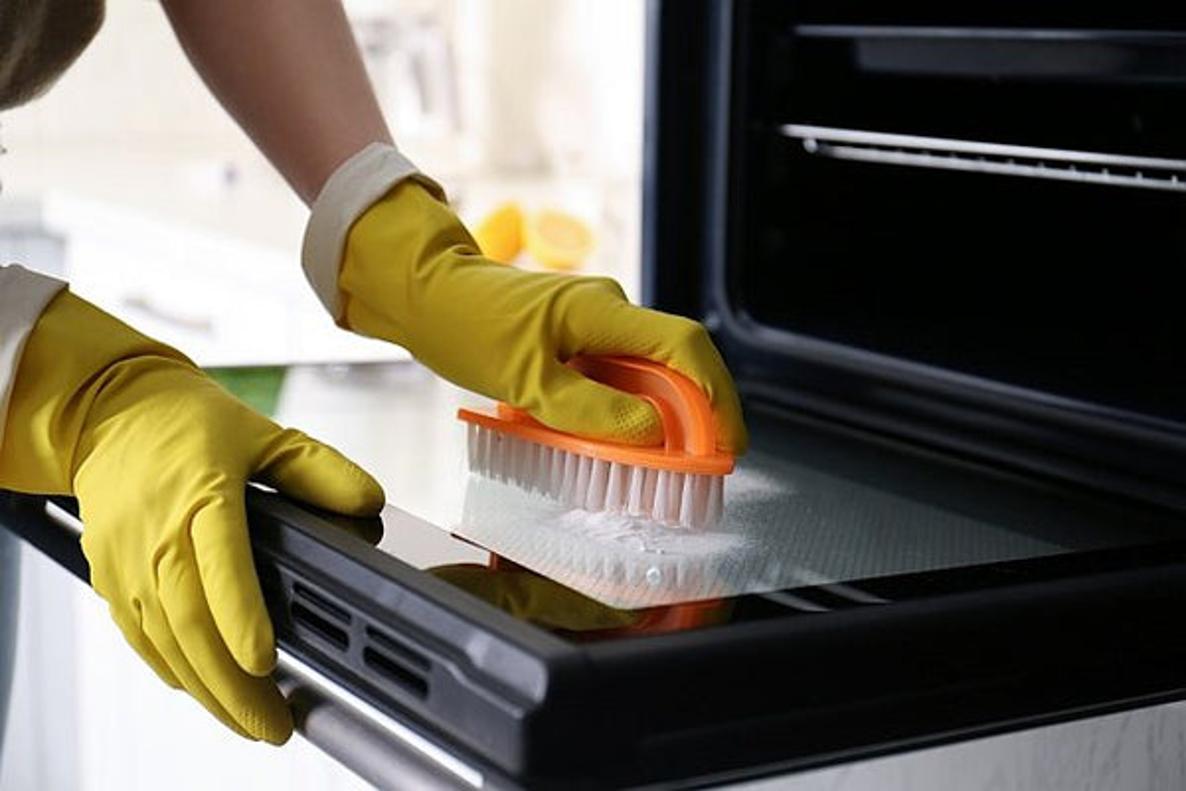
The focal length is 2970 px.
Of the two, the glove cuff at pixel column 346, row 210 and the white brush bristles, the one nearest the camera is the white brush bristles.
